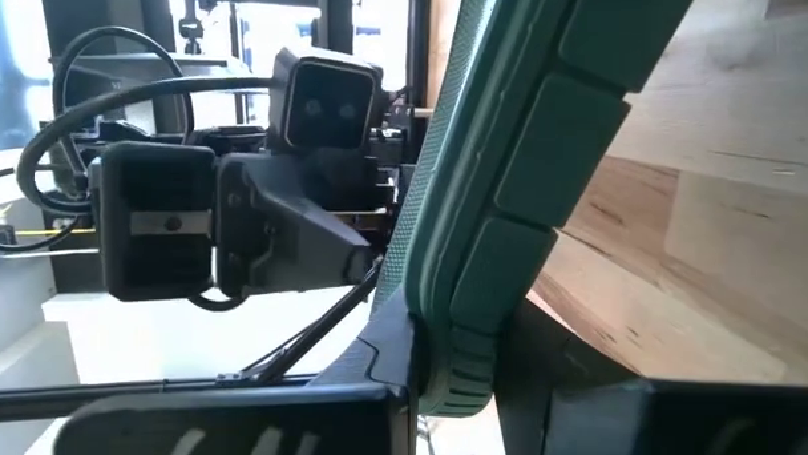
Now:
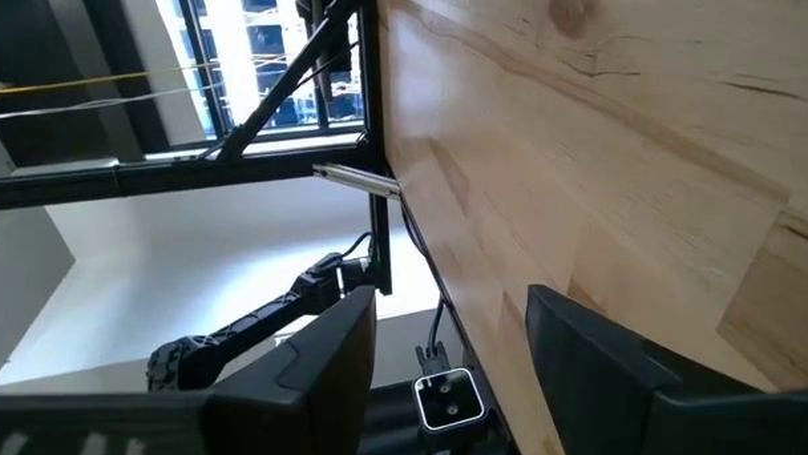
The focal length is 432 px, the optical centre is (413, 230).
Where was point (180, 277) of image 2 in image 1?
hidden
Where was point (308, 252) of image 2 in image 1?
hidden
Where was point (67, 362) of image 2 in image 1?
out of view
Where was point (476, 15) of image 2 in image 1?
hidden
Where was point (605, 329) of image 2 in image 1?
on the gripper
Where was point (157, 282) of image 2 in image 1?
hidden
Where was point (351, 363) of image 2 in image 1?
on the gripper
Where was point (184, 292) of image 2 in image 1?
hidden
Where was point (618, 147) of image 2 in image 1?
out of view
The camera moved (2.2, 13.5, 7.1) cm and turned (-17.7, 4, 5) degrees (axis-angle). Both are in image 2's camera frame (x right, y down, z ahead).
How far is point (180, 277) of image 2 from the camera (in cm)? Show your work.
In image 1: hidden, so can't triangulate
Depth by eye ≈ 322.6 cm
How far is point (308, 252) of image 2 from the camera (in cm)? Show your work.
In image 1: hidden, so can't triangulate
Depth by eye ≈ 325.6 cm
